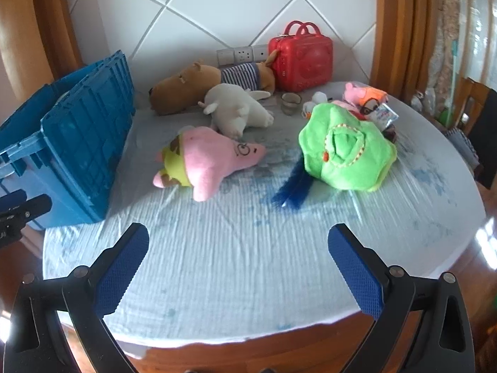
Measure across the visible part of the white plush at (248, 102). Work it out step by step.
Actual span ≈ 20.9 cm
Endpoints: (211, 118), (270, 94)
Span in the image = √((270 - 211)² + (118 - 94)²) = 64 px
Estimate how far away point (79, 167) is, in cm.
34.7
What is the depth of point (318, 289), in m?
0.320
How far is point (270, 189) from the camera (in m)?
0.509
